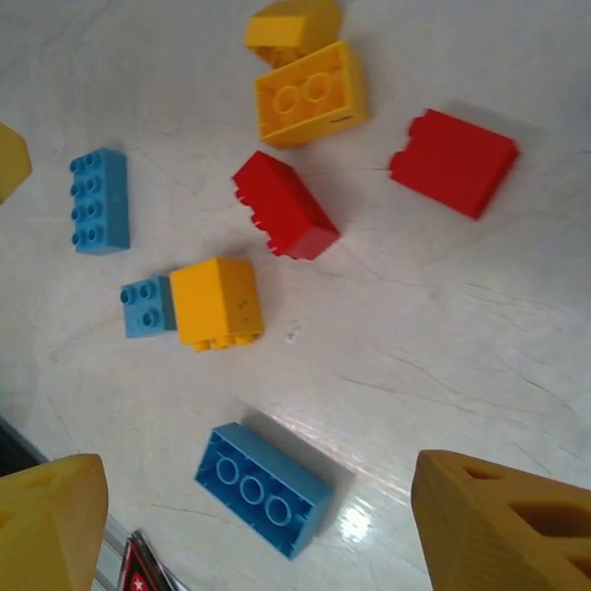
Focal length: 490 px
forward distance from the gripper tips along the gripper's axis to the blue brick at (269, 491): 9.7 cm
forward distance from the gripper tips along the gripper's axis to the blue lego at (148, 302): 18.0 cm
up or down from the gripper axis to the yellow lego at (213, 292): down
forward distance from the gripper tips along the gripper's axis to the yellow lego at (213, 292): 14.5 cm
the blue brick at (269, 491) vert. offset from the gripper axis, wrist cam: down: 11.2 cm
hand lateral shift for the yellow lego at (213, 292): left: 2.0 cm
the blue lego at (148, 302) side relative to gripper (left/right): left
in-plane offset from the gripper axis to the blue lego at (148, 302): left: 6.1 cm, down: 5.3 cm
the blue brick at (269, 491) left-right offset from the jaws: right: 0.7 cm
